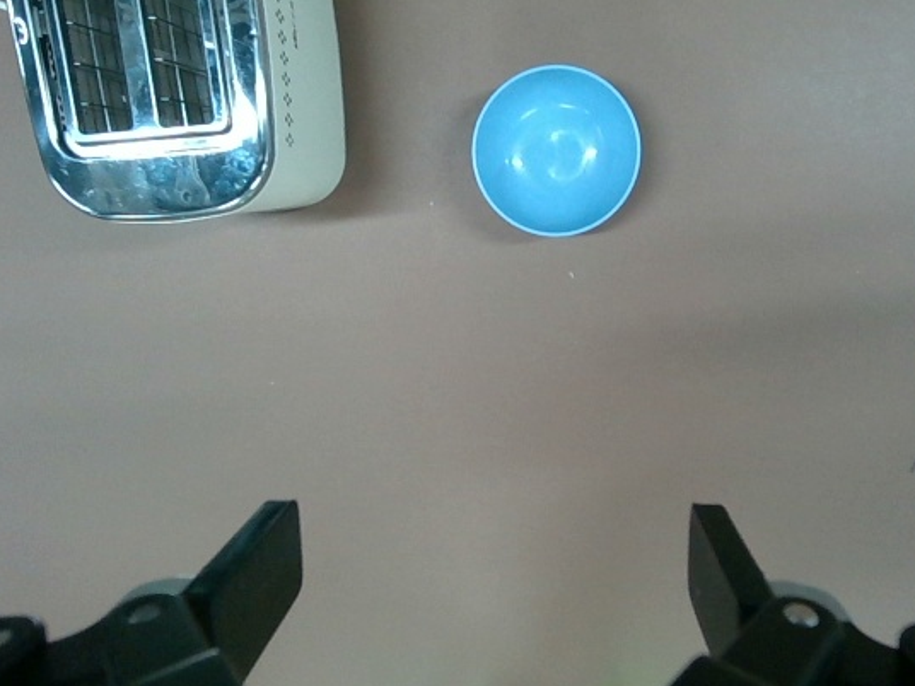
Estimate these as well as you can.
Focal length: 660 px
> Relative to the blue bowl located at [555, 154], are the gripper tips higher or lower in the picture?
In the picture, the gripper tips appear lower than the blue bowl located at [555, 154].
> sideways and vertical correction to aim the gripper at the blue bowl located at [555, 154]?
Before approaching the blue bowl, the arm must first move 2.6 cm right and 14.6 cm up.
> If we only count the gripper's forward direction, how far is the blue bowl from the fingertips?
Only counting the approach direction, the blue bowl is forward of the fingertip plane by 41.6 cm.
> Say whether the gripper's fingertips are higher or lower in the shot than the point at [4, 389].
In the shot, the gripper's fingertips appear lower than the point at [4, 389].
